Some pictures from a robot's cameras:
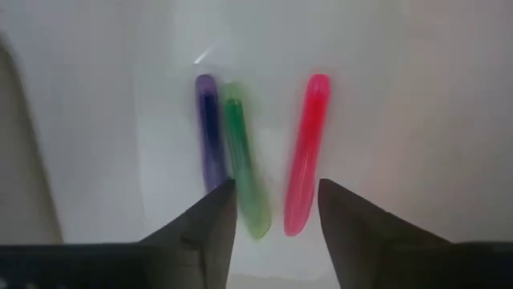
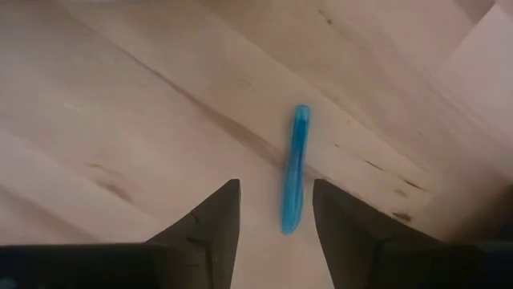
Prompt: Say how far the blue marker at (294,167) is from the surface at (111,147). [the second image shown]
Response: 123 mm

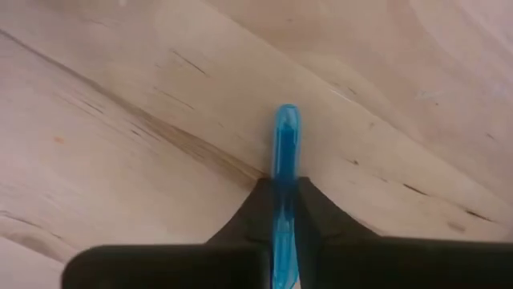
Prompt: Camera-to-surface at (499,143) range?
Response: 102 mm

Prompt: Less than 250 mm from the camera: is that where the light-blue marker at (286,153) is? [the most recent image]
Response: Yes

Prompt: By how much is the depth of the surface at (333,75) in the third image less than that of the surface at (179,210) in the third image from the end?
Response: 57 mm

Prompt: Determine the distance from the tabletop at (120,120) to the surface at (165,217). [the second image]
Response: 76 mm

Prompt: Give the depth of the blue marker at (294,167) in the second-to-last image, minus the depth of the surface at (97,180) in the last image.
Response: 59 mm

